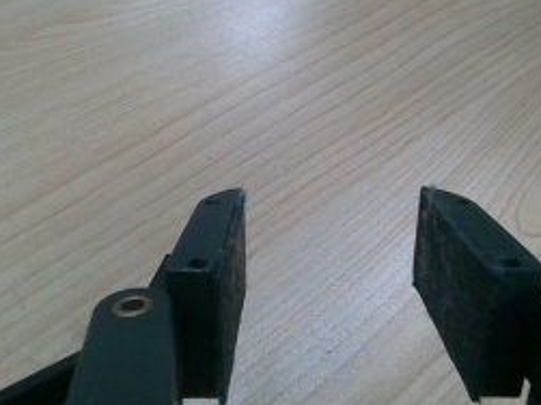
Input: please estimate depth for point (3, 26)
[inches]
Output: Close to 9.9 in.
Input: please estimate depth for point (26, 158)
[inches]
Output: Close to 7.8 in.
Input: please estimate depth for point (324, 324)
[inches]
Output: Close to 6.1 in.
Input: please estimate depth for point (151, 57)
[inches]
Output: Close to 9.2 in.
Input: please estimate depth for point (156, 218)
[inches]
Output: Close to 7.1 in.
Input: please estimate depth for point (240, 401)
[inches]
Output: Close to 5.6 in.
